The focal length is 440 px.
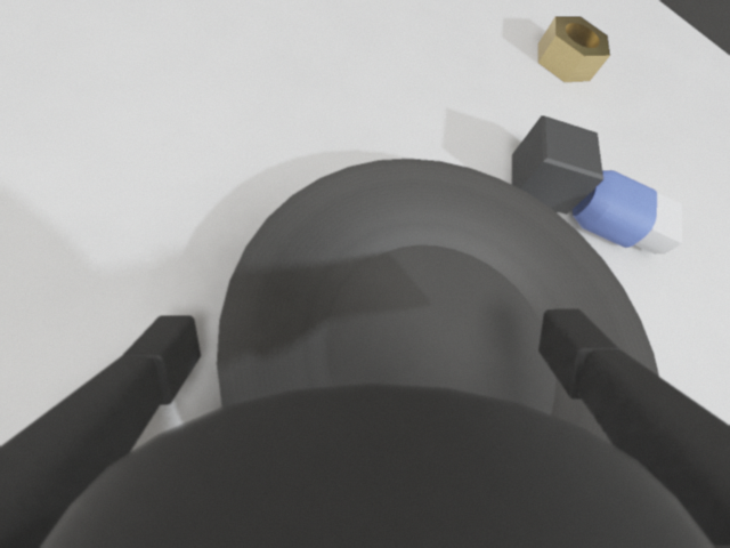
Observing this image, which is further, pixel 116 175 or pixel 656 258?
pixel 656 258

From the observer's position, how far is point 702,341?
0.182 m

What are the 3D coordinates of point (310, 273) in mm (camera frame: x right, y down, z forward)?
(-18, 0, 145)

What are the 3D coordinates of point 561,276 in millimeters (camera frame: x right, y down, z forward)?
(74, 1, 167)

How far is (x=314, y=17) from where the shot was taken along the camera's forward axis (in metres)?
0.221

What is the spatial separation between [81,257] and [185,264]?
3.1 centimetres

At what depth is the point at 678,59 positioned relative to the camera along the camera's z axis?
0.932 feet

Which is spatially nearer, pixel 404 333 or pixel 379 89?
pixel 404 333

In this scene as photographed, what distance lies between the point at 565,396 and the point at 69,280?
16.5cm

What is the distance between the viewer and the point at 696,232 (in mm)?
212

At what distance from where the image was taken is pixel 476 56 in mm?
237

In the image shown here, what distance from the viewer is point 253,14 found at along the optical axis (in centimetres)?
21.2

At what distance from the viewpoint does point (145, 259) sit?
0.145 meters

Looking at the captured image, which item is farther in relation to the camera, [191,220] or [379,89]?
[379,89]

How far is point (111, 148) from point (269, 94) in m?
0.068

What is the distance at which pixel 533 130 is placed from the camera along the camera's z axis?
189 mm
